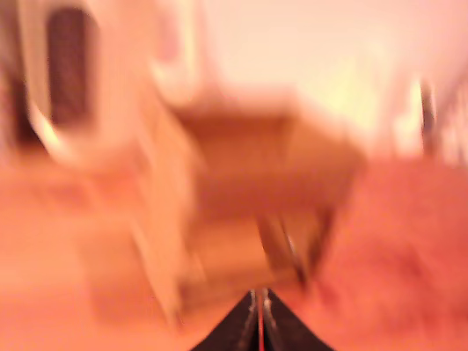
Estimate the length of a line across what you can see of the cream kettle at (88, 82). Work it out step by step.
Real span ≈ 21.2 cm
Edges: (25, 84), (200, 79)
Span in the image = √((200 - 25)² + (84 - 79)²) = 175 px
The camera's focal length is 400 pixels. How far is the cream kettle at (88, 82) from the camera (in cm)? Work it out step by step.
Distance from the camera = focal length · real span / span in the image = 400 · 21.2 / 175 = 48.5 cm
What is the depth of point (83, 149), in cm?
52.3
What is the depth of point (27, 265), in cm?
38.5
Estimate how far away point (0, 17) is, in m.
0.464
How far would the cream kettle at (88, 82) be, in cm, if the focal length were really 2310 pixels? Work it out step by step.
Distance from the camera = focal length · real span / span in the image = 2310 · 21.2 / 175 = 279.8 cm
